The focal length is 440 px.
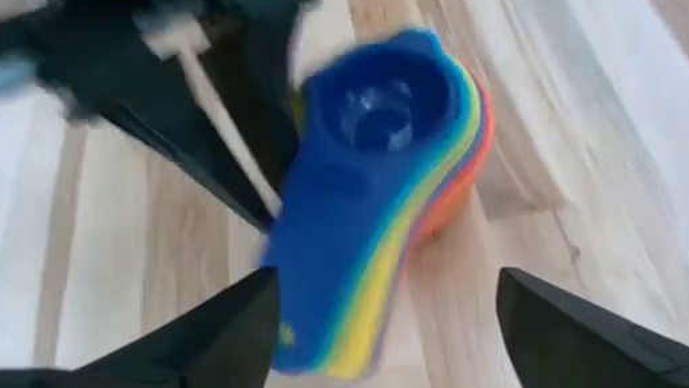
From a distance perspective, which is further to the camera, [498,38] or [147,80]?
[498,38]

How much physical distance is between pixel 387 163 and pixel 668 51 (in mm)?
204

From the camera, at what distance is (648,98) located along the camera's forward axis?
22.9 cm

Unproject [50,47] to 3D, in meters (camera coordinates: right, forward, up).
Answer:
(-0.070, 0.105, 0.035)

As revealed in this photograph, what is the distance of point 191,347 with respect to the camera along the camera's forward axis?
0.06m

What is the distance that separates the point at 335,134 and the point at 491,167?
0.10 metres

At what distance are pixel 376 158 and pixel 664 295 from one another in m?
0.14

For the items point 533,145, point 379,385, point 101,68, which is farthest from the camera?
point 533,145

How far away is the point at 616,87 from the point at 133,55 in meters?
0.24

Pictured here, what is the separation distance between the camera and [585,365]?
70 millimetres

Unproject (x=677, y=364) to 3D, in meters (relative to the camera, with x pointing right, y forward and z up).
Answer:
(0.048, 0.060, -0.024)

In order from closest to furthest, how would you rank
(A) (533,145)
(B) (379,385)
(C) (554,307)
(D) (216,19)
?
(C) (554,307) → (D) (216,19) → (B) (379,385) → (A) (533,145)

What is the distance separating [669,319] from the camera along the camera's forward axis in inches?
7.02

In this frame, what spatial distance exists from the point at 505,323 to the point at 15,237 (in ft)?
0.89

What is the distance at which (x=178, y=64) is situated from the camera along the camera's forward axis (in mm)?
124

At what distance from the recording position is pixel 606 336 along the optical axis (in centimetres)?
6.8

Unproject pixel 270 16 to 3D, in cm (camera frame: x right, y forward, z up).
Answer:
(-2.3, 13.8, 5.5)

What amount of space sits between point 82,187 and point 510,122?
248 millimetres

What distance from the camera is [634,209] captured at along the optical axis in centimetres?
20.3

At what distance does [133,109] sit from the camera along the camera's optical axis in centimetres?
12.1

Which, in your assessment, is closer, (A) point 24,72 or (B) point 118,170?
(A) point 24,72

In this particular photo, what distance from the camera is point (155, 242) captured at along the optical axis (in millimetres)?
234

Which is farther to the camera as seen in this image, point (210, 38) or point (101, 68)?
point (210, 38)
